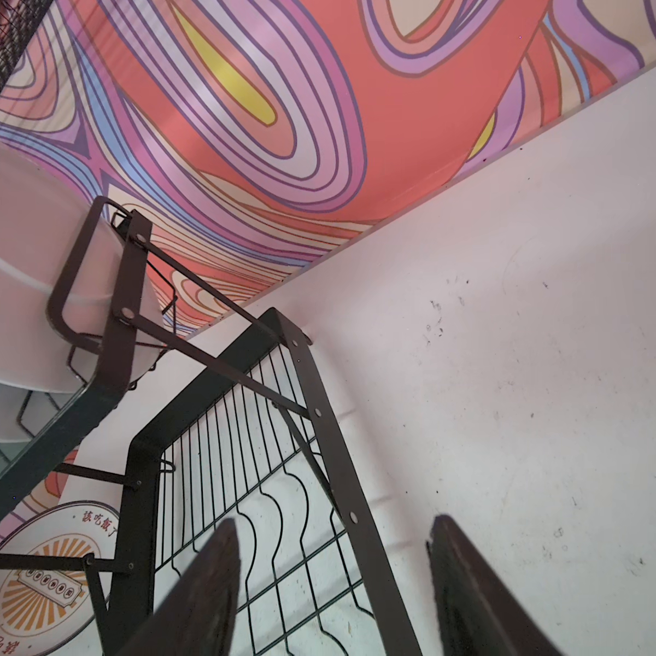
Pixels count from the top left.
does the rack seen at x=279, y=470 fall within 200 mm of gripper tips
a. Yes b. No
b
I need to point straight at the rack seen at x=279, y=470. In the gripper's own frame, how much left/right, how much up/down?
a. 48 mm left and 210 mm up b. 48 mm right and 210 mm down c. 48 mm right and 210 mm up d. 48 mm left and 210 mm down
d
